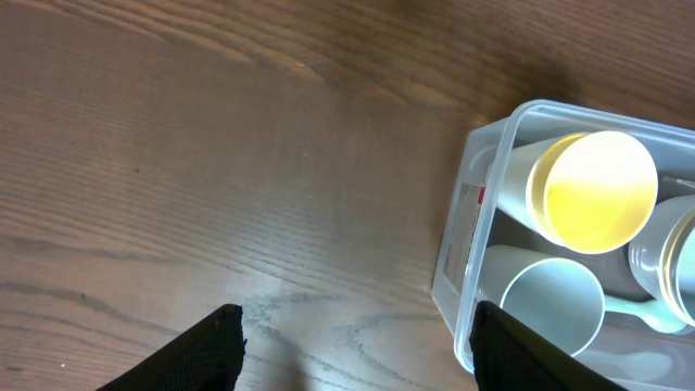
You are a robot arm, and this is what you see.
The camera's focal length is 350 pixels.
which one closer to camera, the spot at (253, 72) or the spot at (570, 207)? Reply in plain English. The spot at (570, 207), I think.
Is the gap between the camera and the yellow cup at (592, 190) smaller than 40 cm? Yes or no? Yes.
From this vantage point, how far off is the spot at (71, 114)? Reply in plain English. Approximately 29.3 cm.
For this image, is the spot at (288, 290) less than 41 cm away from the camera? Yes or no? Yes.
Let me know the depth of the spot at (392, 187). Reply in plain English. Close to 31.9 cm.
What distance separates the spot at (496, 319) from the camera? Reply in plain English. Close to 8.0 cm.
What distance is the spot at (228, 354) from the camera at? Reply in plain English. Roughly 8.5 cm.
